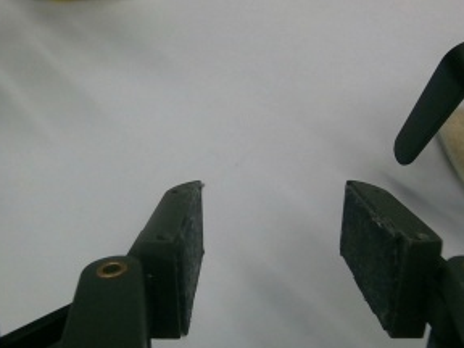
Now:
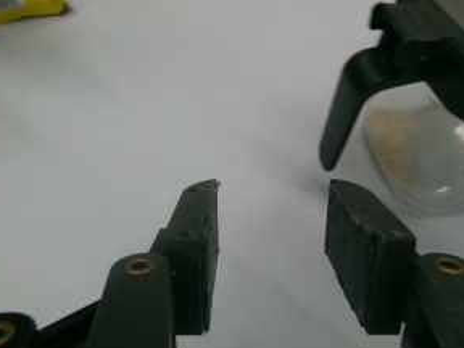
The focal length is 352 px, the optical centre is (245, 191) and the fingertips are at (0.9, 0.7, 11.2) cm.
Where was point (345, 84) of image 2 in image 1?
[444, 75]
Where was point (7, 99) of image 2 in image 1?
[70, 73]
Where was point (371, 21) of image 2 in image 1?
out of view
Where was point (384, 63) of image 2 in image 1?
out of view
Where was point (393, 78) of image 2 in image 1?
out of view
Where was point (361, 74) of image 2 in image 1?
out of view
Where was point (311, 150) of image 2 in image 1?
[386, 144]
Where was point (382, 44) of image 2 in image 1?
out of view
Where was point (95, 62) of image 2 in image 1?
[160, 43]
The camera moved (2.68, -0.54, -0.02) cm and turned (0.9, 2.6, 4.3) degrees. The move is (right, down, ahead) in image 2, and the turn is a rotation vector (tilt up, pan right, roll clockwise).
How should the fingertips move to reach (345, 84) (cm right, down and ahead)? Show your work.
In image 1: (444, 75)
Lens distortion: small
Corrected for the turn = (444, 75) rotated by (-0.9, -2.6, -4.3) degrees = (414, 70)
Disparity in x = 414 − 345 = 69 px
Pixels from centre = 414 − 245 = 169 px
Depth = (focal length × move right − pixels from centre × move ahead) / disparity = (352 × 2.68 − 169 × (-0.02)) / 69 = (943.36 − (-3.38)) / 69 = 946.74 / 69 = 13.7 cm
Right of the camera = (x − centre x) × depth / focal length = (345 − 245) × 13.7 / 352 = 3.9 cm
Down from the camera = (y − centre y) × depth / focal length = (84 − 191) × 13.7 / 352 = -4.2 cm
From the fingertips = (right, down, depth) − fingertips = (3.9, -4.2, 13.7) − (0.9, 0.7, 11.2) = (3.0, -4.9, 2.5) cm
Between the fingers? no
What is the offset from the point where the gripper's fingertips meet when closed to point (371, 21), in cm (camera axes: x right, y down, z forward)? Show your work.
In image 1: out of view, so can't triangulate
Depth by eye ≈ 12.2 cm
Right of the camera = (x − centre x) × depth / focal length = (371 − 245) × 12.2 / 352 = 4.4 cm
Down from the camera = (y − centre y) × depth / focal length = (21 − 191) × 12.2 / 352 = -5.9 cm
From the fingertips = (right, down, depth) − fingertips = (4.4, -5.9, 12.2) − (0.9, 0.7, 11.2) = (3.5, -6.6, 1.0) cm
Between the fingers? no
